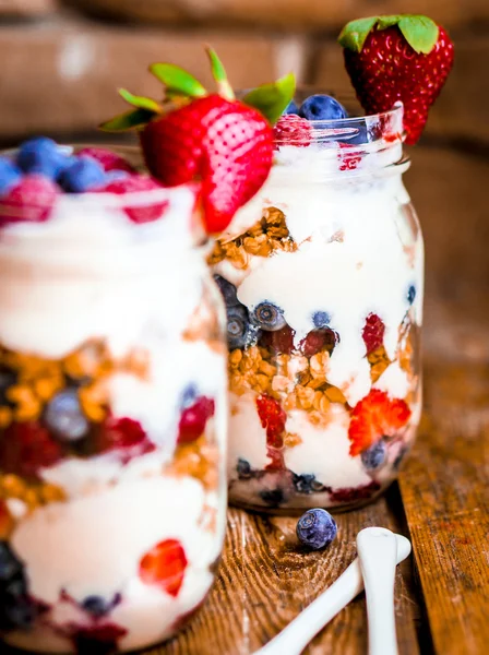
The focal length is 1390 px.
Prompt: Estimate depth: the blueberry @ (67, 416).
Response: 37.1 cm.

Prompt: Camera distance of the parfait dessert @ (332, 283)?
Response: 44.8 cm.

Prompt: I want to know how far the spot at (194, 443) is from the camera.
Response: 39.5 cm.

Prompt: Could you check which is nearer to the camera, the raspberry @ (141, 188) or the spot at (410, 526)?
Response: The raspberry @ (141, 188).

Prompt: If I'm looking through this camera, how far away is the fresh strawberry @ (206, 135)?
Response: 38.7 cm.

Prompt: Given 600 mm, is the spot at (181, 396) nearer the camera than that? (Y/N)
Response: Y.

